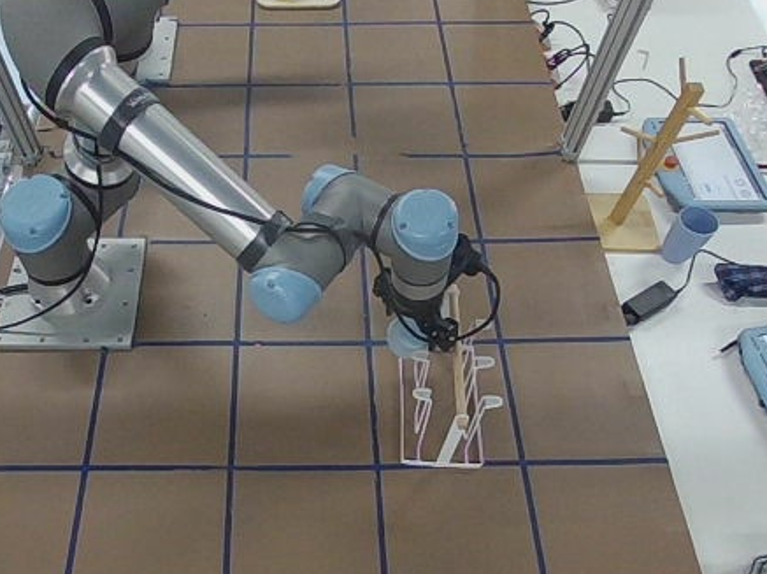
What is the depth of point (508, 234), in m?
1.305
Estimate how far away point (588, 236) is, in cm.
129.8
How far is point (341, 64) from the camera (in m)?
1.571
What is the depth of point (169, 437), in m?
1.089
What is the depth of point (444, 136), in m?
1.448
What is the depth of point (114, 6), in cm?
71.6
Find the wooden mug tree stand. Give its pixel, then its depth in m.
(632, 218), 1.401 m
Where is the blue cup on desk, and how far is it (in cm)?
(694, 227), 130.1 cm
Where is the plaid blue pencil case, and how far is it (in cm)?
(757, 281), 129.2 cm
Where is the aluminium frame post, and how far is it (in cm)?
(636, 0), 110.4 cm
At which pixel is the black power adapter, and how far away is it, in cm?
(646, 302), 128.5 cm
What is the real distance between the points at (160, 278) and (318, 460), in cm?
48.6
